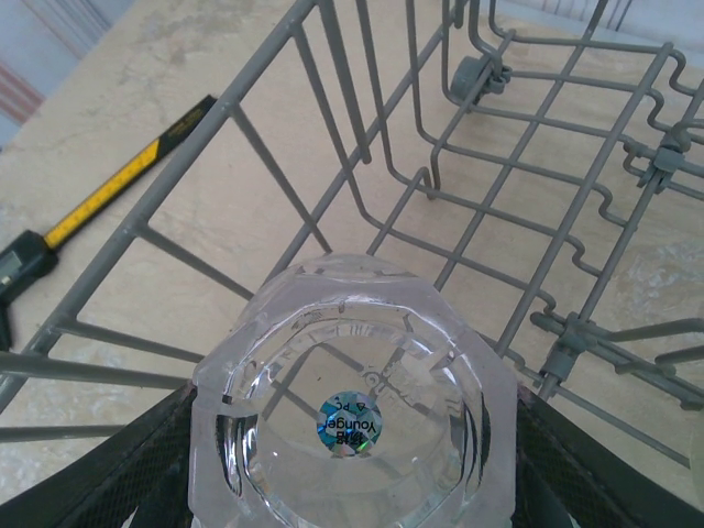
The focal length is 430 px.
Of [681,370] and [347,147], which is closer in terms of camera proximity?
[681,370]

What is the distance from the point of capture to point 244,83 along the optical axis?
0.375 ft

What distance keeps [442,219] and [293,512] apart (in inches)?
8.28

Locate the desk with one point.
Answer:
[165,66]

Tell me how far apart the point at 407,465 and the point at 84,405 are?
256mm

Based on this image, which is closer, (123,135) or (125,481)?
(125,481)

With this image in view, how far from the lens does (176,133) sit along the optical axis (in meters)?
0.32

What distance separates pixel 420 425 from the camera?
8.4 cm

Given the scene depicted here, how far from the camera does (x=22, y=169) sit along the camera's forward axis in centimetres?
34.6

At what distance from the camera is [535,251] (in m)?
0.25

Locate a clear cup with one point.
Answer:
[350,380]

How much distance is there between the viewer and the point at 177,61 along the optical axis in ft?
1.18

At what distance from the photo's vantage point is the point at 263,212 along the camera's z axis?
0.29 meters

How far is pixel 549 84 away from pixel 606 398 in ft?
0.65

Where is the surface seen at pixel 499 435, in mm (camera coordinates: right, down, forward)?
(27, 32, 79)

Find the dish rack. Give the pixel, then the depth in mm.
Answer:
[220, 107], 112 mm

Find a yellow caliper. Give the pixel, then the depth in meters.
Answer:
[110,182], 0.315 meters

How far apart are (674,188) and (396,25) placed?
0.721ft

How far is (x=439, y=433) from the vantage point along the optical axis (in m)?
0.08

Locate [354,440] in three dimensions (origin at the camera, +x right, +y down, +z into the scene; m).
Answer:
(0.001, 0.035, 0.084)

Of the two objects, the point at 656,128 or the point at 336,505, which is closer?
the point at 336,505
